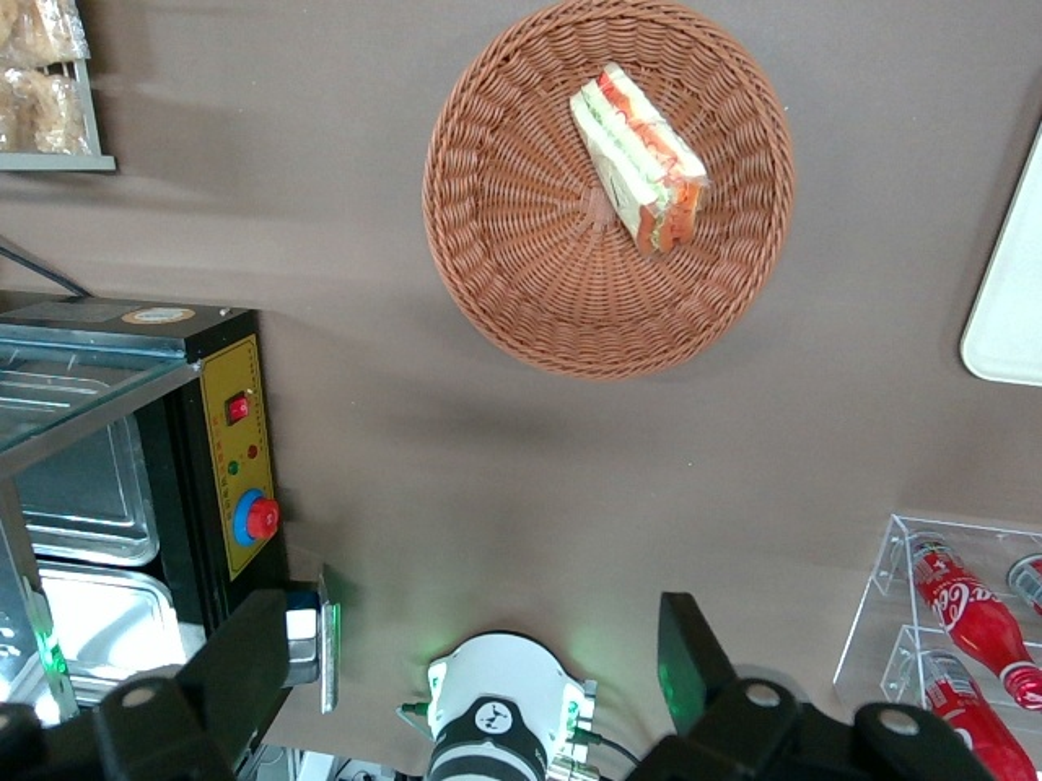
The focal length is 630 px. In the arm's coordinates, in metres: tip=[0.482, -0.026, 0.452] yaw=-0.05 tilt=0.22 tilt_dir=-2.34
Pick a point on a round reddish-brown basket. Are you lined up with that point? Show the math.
Round reddish-brown basket: pixel (538, 259)
Going straight down, the gripper lands at: (580, 299)
Offset right in the image ≈ -0.038 m
Offset up in the image ≈ 0.036 m
Image right, in the arm's axes = (cos(yaw), sin(yaw)) = (cos(-0.05), sin(-0.05)) = (0.999, -0.050)
Image up, in the arm's axes = (-sin(yaw), cos(yaw)) = (0.050, 0.999)
Move = offset right × image right + offset up × image up = -0.038 × (0.999, -0.050) + 0.036 × (0.050, 0.999) = (-0.036, 0.038) m
Goal = tip + move = (0.482, -0.026) + (-0.036, 0.038) = (0.446, 0.012) m
Distance to move = √((-0.036)² + 0.038²) = 0.052 m
Lined up (within 0.02 m)? 0.052 ≥ 0.02, so no
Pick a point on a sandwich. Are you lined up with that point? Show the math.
Sandwich: pixel (653, 178)
Going straight down, the gripper lands at: (580, 299)
Offset right in the image ≈ 0.055 m
Offset up in the image ≈ 0.104 m
Image right, in the arm's axes = (cos(yaw), sin(yaw)) = (cos(-0.05), sin(-0.05)) = (0.999, -0.050)
Image up, in the arm's axes = (-sin(yaw), cos(yaw)) = (0.050, 0.999)
Move = offset right × image right + offset up × image up = 0.055 × (0.999, -0.050) + 0.104 × (0.050, 0.999) = (0.060, 0.101) m
Goal = tip + move = (0.482, -0.026) + (0.060, 0.101) = (0.542, 0.075) m
Distance to move = √(0.060² + 0.101²) = 0.117 m
Lined up (within 0.02 m)? 0.117 ≥ 0.02, so no
